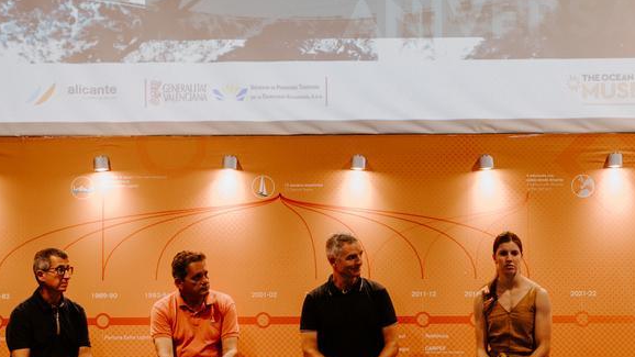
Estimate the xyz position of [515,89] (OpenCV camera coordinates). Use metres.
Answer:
(1.16, -0.52, 7.18)

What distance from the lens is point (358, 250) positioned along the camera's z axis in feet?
22.9

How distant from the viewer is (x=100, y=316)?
761 centimetres

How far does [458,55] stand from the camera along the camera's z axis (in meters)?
7.20

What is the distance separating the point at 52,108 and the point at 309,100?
60.3 inches

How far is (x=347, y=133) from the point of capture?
24.1 feet

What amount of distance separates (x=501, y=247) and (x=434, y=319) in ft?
2.65

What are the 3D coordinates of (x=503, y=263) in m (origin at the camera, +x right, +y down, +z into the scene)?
(1.04, 0.47, 6.83)

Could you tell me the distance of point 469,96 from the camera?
23.7ft

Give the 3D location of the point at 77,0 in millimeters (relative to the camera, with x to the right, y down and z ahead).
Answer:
(-1428, -1063, 7438)

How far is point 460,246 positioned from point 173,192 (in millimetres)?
1787

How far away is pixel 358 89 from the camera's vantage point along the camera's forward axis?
7272 mm

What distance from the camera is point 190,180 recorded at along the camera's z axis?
24.9ft

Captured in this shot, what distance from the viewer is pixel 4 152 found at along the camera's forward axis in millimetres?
7725

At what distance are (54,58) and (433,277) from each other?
2.61m

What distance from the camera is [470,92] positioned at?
23.6 ft

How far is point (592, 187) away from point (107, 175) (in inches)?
117

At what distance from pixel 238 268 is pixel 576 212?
2076 millimetres
